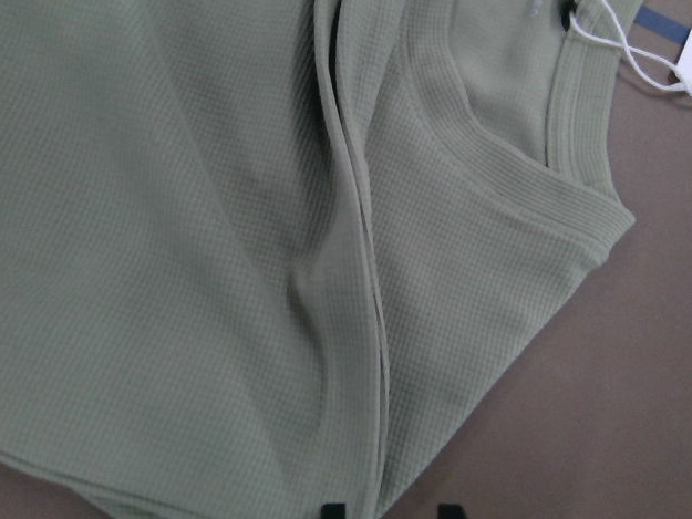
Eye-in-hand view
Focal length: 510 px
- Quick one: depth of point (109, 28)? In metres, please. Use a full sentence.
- Point (109, 28) is at a depth of 0.188 m.
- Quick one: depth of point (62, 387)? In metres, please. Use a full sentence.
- Point (62, 387) is at a depth of 0.163 m.
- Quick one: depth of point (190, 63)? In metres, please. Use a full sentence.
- Point (190, 63) is at a depth of 0.190 m.
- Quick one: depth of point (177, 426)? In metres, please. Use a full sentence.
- Point (177, 426) is at a depth of 0.163 m.
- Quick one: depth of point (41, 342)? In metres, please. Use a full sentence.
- Point (41, 342) is at a depth of 0.166 m.
